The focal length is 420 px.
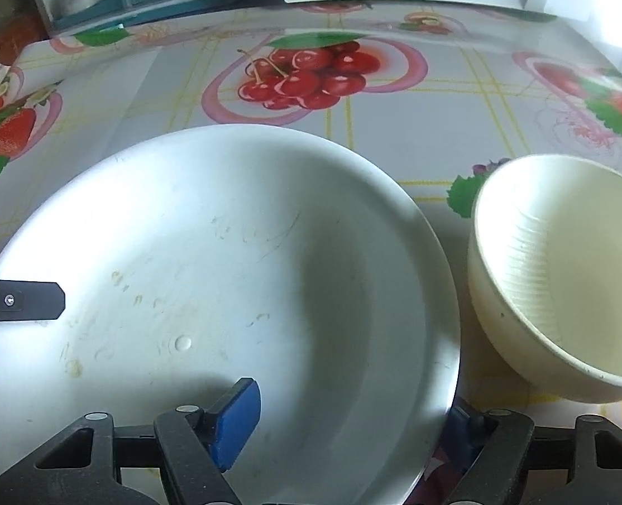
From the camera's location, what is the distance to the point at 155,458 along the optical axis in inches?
3.26

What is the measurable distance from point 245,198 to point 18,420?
0.511 ft

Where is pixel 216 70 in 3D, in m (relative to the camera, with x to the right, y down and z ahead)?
(-0.085, -0.162, 0.340)

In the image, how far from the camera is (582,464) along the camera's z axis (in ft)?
0.19

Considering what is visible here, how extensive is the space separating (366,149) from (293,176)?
0.07 m

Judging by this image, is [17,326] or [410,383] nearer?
[410,383]

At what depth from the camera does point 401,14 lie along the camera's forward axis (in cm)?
44.6

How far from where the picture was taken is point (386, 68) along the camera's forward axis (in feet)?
1.04

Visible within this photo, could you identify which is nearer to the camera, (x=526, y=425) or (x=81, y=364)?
(x=526, y=425)

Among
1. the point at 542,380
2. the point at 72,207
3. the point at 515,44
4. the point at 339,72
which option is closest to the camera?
the point at 542,380

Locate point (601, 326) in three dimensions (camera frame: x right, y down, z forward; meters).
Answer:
(0.134, 0.031, 0.157)

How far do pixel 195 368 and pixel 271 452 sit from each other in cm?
5.1

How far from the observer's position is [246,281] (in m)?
0.20

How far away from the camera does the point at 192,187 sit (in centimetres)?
21.6

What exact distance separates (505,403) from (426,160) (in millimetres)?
151

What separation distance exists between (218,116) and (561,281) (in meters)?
0.25

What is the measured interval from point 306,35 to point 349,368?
0.33 meters

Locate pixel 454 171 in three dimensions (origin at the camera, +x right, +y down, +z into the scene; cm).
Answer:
(8.5, -5.0, 23.8)

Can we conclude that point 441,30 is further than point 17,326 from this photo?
Yes

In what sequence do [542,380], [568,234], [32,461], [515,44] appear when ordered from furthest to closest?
[515,44] → [568,234] → [542,380] → [32,461]

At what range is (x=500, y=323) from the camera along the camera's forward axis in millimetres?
130

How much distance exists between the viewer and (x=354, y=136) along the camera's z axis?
10.38 inches

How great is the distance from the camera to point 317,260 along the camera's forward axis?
0.20 metres
